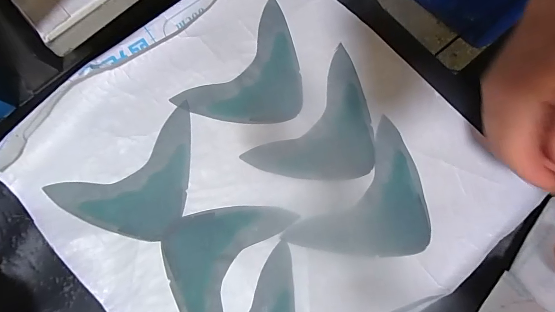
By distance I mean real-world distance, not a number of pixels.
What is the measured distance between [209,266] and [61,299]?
161 mm

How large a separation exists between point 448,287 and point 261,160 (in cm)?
23.3

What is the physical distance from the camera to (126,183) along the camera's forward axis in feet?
1.183

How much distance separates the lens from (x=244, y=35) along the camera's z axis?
388 millimetres

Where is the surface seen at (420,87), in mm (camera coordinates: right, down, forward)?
(163, -78, 364)

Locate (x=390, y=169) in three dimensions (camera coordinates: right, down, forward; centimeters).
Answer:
(12.7, 1.5, 35.6)

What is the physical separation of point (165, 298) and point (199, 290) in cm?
3.7

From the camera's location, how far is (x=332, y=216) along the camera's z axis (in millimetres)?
354

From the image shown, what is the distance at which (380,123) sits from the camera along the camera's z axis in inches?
14.52

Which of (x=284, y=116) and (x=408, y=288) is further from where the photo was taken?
(x=284, y=116)

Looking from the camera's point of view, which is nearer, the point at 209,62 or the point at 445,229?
the point at 445,229

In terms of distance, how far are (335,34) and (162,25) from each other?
0.203 m

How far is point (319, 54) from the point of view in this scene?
0.388 meters

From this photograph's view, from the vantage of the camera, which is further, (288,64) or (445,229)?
(288,64)

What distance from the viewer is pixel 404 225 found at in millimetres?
341

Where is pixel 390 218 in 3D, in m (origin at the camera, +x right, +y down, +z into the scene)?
(0.123, 0.068, 0.345)

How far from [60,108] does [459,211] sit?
450 millimetres

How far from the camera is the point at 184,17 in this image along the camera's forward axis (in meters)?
0.368

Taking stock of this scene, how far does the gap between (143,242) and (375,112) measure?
0.301 m

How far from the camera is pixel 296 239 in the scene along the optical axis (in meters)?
0.349

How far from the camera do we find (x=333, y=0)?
39.3 centimetres
